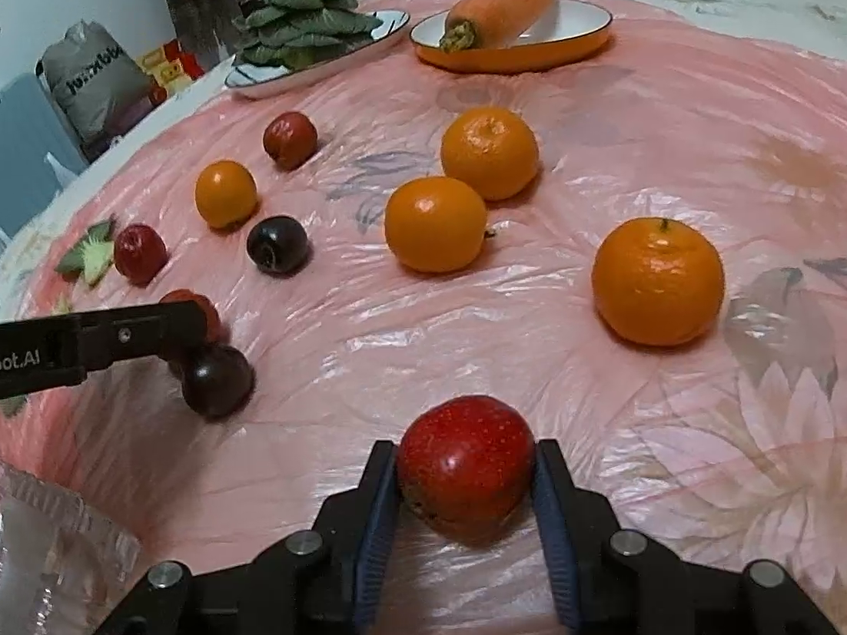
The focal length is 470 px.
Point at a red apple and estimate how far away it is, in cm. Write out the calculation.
Position in the image: (467, 454)
Endpoints: (427, 523), (503, 403)
Size in the image = √((503 - 427)² + (523 - 403)²) = 142 px
Physical size ≈ 3.4 cm
Distance from the camera = focal length × physical size / size in the image = 470 × 3.4 / 142 = 11.3 cm
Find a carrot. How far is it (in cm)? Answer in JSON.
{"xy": [493, 18], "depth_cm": 29.0}
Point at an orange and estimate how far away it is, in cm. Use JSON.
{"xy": [659, 277], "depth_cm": 13.2}
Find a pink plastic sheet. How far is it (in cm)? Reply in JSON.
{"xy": [795, 437], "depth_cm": 11.3}
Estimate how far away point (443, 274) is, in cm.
18.0
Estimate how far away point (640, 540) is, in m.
0.074
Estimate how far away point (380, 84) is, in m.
0.311
